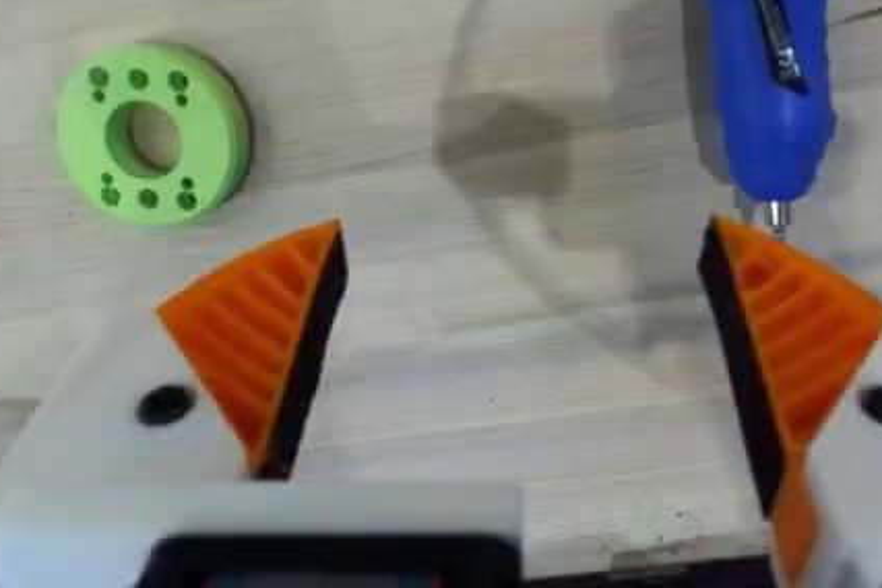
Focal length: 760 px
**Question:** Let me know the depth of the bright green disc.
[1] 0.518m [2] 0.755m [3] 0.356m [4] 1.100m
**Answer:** 3

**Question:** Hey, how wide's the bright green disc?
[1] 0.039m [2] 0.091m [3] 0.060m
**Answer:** 2

